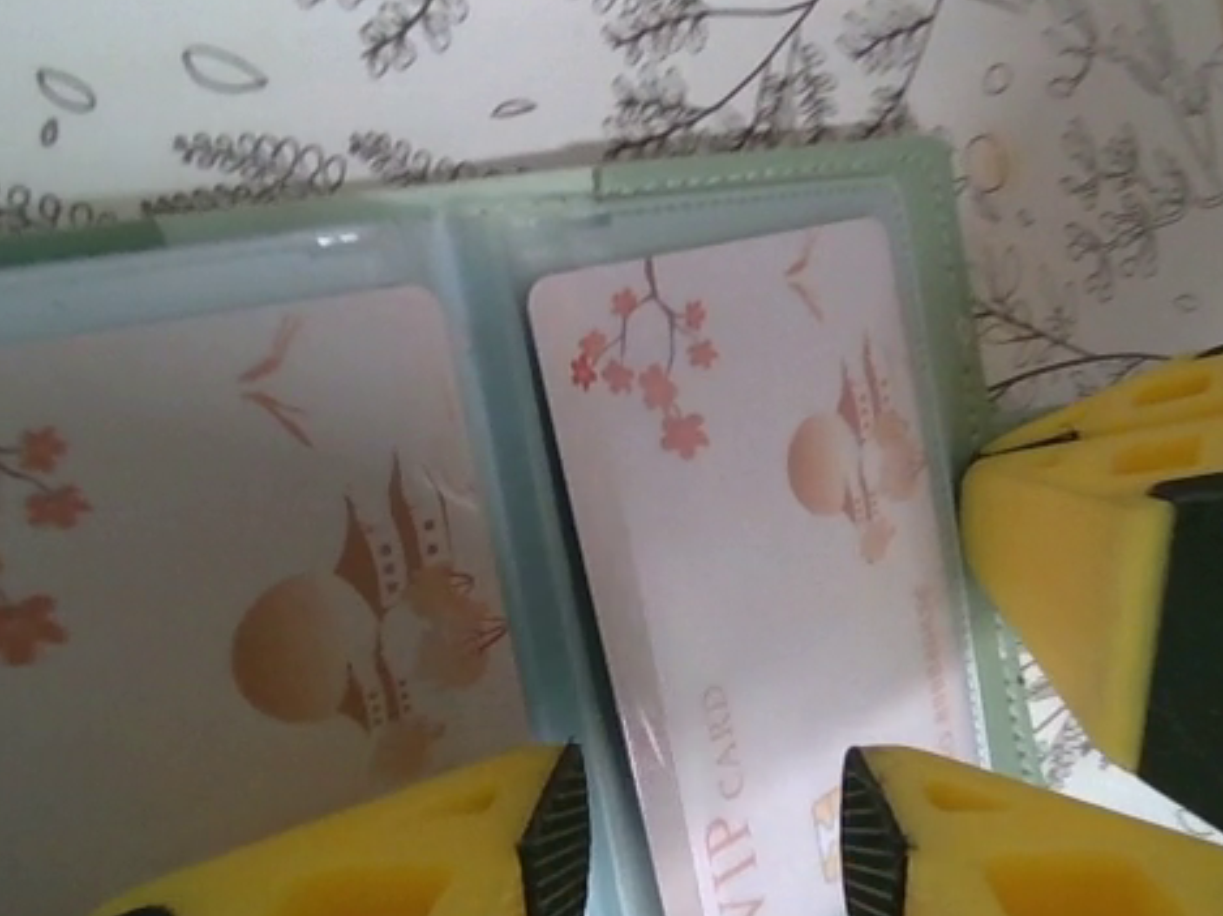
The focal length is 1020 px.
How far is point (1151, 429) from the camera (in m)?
0.13
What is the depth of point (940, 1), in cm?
14.9
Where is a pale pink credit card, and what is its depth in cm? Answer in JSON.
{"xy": [726, 379], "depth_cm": 12.0}
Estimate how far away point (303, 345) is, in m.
0.10
